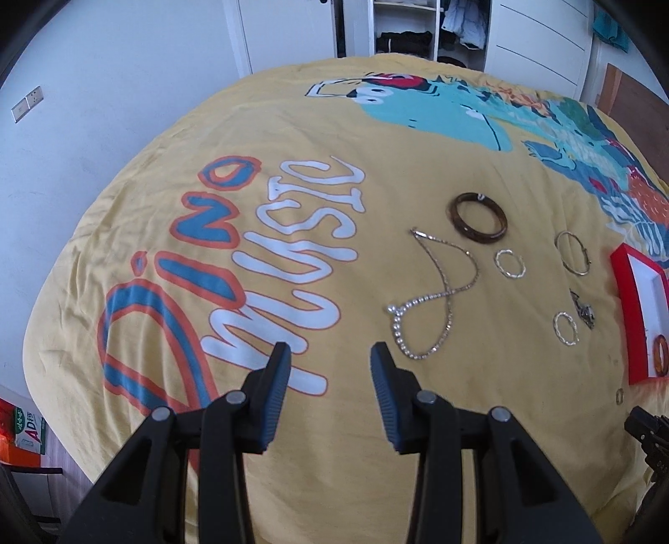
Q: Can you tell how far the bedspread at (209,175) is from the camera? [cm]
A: The estimated depth of the bedspread at (209,175) from the camera is 33 cm.
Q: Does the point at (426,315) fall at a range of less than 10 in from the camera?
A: Yes
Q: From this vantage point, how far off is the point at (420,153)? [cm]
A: The depth of the point at (420,153) is 33 cm.
